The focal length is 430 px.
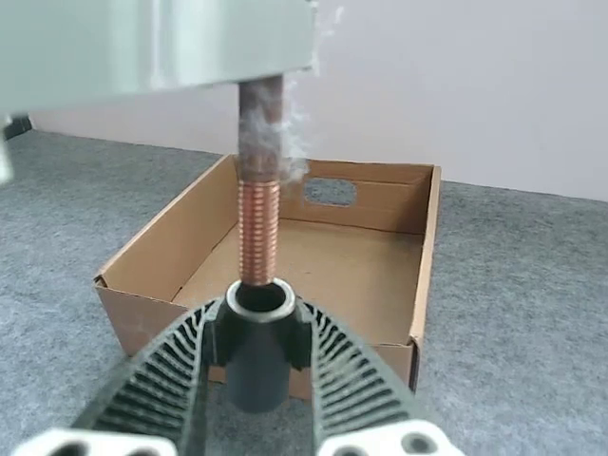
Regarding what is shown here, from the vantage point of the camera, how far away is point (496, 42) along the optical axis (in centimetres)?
38.6

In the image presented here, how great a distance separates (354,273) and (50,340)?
22.8 centimetres

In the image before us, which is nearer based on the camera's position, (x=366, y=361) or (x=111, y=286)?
(x=366, y=361)

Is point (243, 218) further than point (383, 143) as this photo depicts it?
No

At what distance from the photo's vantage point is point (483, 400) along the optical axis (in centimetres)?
24.4

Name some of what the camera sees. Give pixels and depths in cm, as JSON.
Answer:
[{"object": "dark sleeve", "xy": [257, 361], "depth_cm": 11.2}]

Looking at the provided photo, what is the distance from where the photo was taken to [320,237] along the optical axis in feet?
1.296

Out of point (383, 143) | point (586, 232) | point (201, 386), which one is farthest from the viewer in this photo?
point (383, 143)

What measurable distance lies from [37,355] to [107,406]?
0.266 m

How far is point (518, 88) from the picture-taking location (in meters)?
0.399

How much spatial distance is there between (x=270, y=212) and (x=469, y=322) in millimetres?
241

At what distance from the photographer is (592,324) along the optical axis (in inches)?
11.38

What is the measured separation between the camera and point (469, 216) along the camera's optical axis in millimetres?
417

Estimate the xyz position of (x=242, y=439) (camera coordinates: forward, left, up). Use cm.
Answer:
(23.2, 3.6, -11.4)

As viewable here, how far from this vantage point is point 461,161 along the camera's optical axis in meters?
0.454

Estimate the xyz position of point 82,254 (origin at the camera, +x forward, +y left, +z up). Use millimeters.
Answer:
(395, 209, -24)

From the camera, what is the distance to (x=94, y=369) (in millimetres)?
280

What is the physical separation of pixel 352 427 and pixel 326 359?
20 mm
